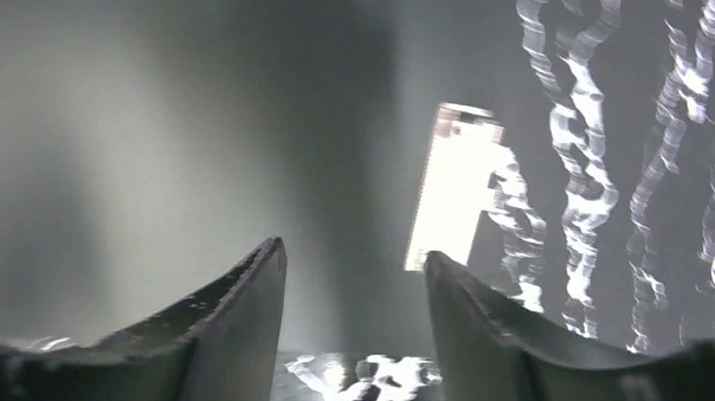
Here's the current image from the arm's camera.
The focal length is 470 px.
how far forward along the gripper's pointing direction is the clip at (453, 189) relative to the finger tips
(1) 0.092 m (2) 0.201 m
(1)
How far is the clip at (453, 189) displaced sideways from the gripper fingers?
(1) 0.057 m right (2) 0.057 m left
(1)
